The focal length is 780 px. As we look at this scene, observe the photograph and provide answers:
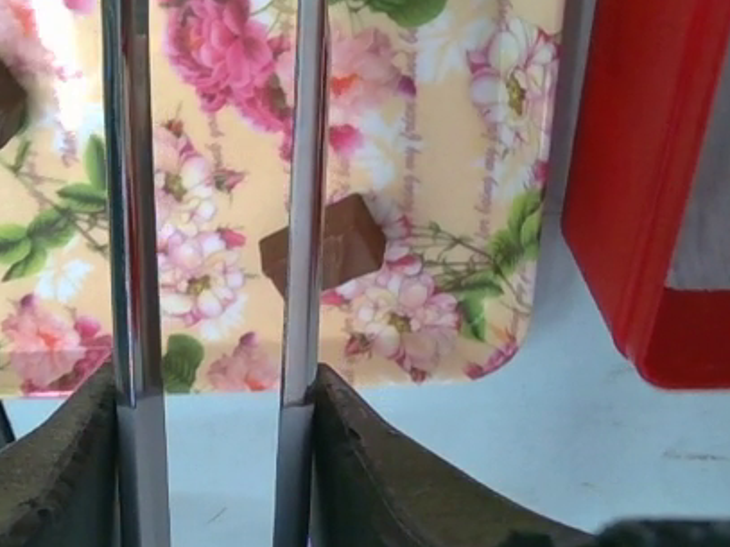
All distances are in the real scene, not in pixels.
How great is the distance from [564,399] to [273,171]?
0.460 feet

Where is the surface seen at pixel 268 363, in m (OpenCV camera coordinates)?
(-0.035, 0.031, 0.269)

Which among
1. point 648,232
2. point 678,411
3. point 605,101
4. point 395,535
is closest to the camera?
point 395,535

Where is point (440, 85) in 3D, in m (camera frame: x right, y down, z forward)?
(0.020, -0.052, 0.222)

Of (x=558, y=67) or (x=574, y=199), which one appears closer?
(x=558, y=67)

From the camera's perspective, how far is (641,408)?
30.1cm

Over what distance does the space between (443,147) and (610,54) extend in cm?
5.0

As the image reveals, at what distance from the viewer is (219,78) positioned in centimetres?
21.5

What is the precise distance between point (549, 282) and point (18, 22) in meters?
0.18

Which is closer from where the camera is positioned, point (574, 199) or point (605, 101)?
point (605, 101)

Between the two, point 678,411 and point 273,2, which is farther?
point 678,411

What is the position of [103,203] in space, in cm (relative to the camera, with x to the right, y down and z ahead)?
(-8.3, -2.2, 23.5)

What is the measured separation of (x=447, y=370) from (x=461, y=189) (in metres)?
0.06

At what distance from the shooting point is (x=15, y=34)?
203 millimetres

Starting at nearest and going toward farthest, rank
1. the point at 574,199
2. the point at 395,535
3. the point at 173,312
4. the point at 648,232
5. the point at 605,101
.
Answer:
the point at 395,535 → the point at 648,232 → the point at 605,101 → the point at 574,199 → the point at 173,312

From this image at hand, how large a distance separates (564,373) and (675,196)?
0.12 metres

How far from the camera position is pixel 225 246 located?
0.25 m

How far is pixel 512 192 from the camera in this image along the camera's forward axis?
0.24 meters

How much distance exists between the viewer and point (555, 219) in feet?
0.83

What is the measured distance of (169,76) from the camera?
21.3 cm

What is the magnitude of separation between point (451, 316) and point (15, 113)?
0.506ft

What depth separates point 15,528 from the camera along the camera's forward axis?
0.07 m

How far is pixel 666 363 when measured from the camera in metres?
0.21
